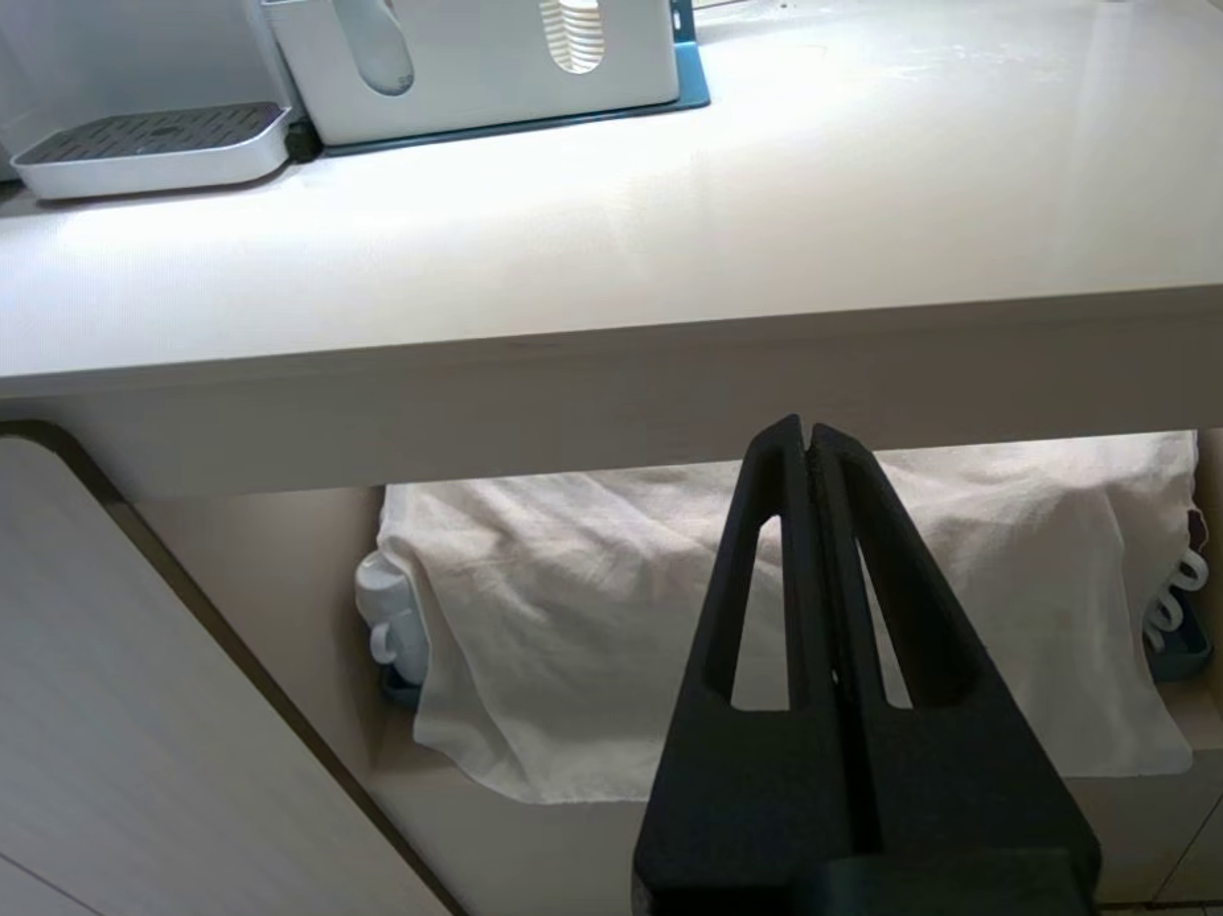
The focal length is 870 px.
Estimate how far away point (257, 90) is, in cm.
67.2
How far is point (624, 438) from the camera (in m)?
0.496
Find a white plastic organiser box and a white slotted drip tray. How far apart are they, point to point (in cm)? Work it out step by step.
White plastic organiser box: pixel (481, 60), depth ≈ 62.4 cm
White slotted drip tray: pixel (150, 146), depth ≈ 62.9 cm
Offset in the image plane ≈ 25.2 cm
Depth offset = 62.9 - 62.4 = 0.5 cm
Total distance = sqrt(offset in the image plane^2 + depth offset^2) = sqrt(25.2^2 + 0.5^2) = 25.2 cm
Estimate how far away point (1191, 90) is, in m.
0.598
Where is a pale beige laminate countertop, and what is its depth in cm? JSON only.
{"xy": [811, 198], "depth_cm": 52.9}
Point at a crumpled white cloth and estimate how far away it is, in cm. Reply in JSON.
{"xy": [574, 580], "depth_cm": 78.2}
